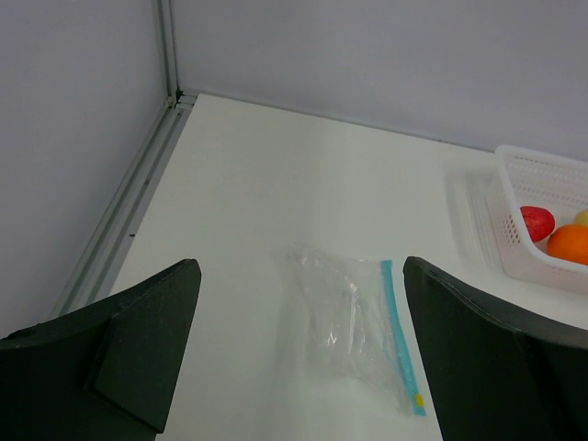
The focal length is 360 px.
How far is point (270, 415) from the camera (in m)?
0.418
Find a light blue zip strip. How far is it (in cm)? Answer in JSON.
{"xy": [409, 377], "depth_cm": 47.2}
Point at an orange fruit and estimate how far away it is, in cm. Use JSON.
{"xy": [568, 243], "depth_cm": 59.1}
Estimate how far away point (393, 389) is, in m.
0.459
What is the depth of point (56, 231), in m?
0.467
